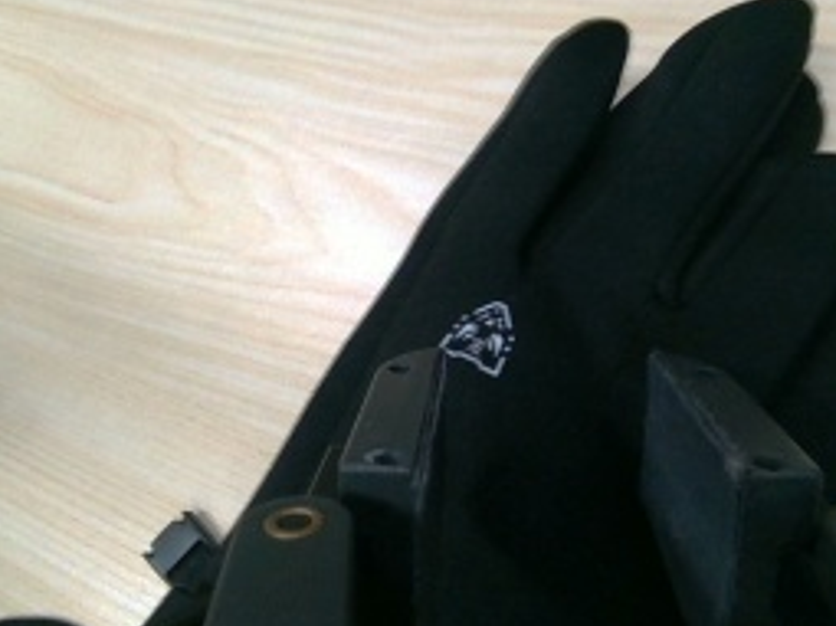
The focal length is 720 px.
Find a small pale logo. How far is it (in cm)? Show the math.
Location: (477, 342)
Edge pixels: (469, 359), (503, 302)
Apparent size = √((503 − 469)² + (359 − 302)²) = 66 px
Physical size ≈ 1.3 cm
Distance = focal length × physical size / apparent size = 720 × 1.3 / 66 = 14.2 cm
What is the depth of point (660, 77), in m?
0.156
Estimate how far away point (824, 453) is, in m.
0.111
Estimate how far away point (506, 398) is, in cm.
12.5
